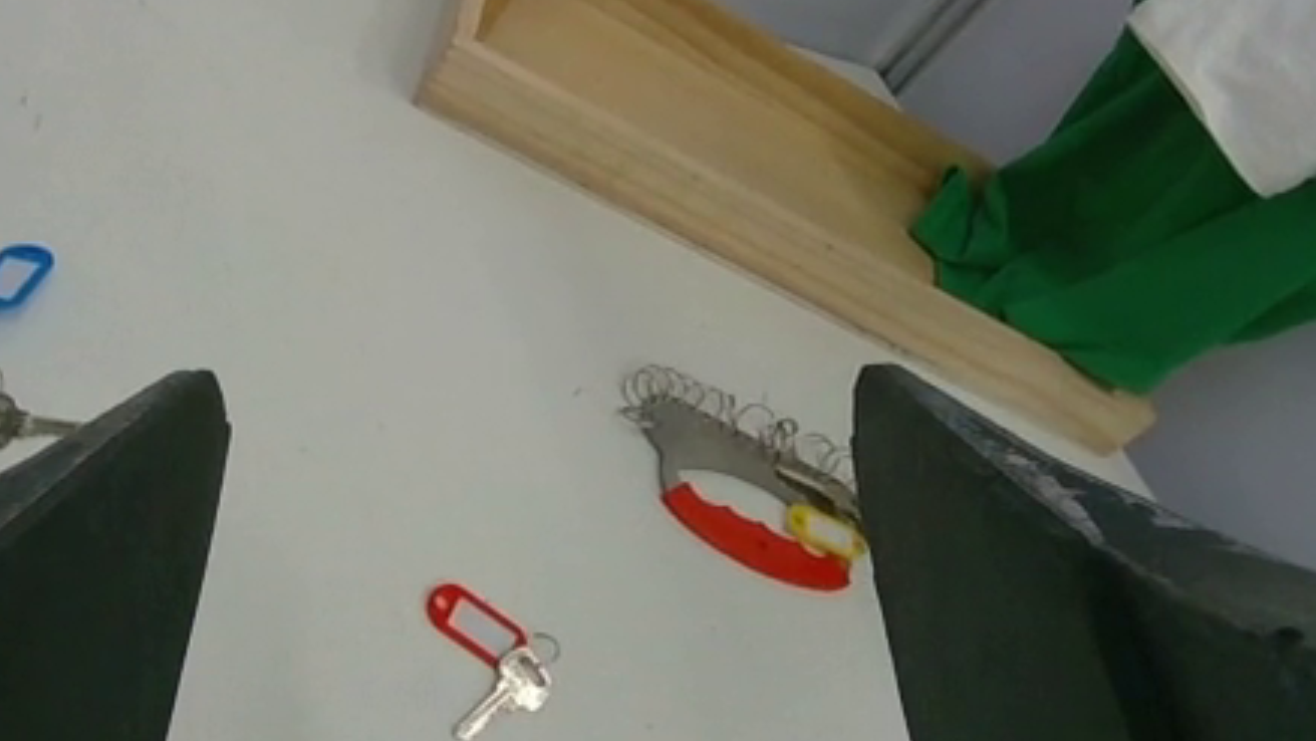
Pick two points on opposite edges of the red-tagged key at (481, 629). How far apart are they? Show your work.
Physical size: about 4.0 cm
Edges: (432, 595), (511, 650)
Size in the image = sqrt((511 - 432)^2 + (650 - 595)^2) = 96 px
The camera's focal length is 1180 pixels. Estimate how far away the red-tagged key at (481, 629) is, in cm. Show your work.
Depth = focal length * physical size / size in the image = 1180 * 4.0 / 96 = 49.2 cm
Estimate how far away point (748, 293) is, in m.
0.760
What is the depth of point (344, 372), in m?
0.544
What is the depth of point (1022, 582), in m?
0.095
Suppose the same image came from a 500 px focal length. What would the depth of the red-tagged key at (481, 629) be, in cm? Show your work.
Depth = focal length * physical size / size in the image = 500 * 4.0 / 96 = 20.8 cm
